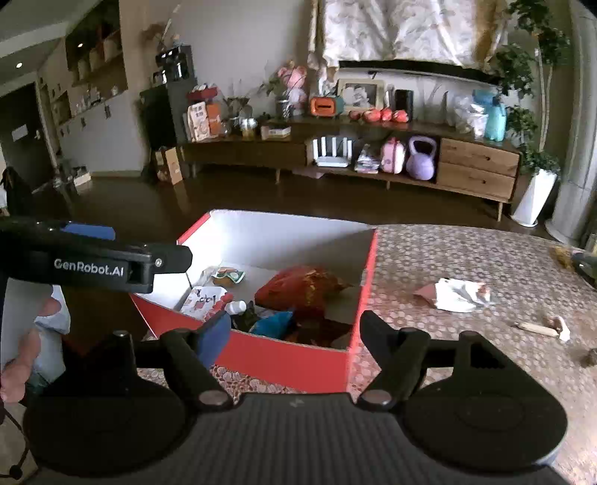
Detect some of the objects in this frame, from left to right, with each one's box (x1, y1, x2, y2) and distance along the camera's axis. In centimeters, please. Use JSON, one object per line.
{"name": "red and white box", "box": [131, 210, 376, 393], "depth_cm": 46.9}
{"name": "wooden tv cabinet", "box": [181, 116, 520, 221], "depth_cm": 130.0}
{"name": "white and red package", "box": [181, 286, 234, 323], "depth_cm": 38.7}
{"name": "red snack bag", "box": [255, 266, 349, 313], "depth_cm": 37.0}
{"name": "orange radio", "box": [310, 97, 344, 117], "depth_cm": 163.4}
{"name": "white router", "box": [312, 137, 353, 168], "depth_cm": 185.3}
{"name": "picture frame", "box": [338, 78, 385, 113], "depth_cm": 168.5}
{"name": "purple kettlebell", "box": [406, 136, 437, 181], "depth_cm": 149.7}
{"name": "crumpled white plastic package", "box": [414, 278, 495, 313], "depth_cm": 35.8}
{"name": "crumpled white plastic package", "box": [454, 97, 489, 138], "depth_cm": 121.9}

